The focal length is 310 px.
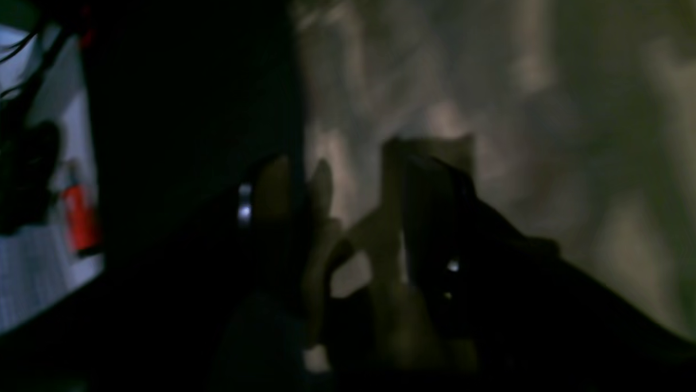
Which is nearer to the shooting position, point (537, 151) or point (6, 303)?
point (537, 151)

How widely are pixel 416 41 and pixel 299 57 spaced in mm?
70

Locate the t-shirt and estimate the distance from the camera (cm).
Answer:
(555, 107), 10.2 cm

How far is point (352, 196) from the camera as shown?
144 mm

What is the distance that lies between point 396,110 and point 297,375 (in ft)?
0.449

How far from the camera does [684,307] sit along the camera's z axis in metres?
0.079

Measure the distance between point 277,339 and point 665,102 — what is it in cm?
18.3

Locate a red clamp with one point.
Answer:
(78, 215)

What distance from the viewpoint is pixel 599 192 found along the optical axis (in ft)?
0.305

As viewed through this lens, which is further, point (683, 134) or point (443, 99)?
point (443, 99)

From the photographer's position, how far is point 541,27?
106 millimetres

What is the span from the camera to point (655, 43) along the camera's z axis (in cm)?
8.8

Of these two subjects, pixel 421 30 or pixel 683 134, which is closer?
pixel 683 134

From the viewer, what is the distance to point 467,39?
120mm

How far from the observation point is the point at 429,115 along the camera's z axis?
126 millimetres

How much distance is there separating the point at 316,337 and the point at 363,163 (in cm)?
8.6

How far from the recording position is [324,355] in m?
0.146

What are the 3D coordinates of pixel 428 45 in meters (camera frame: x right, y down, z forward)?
(0.033, -0.062, 0.129)

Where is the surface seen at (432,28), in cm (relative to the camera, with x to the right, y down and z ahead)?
(3.5, -6.9, 12.8)

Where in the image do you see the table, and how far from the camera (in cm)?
[182, 135], 23.6 cm
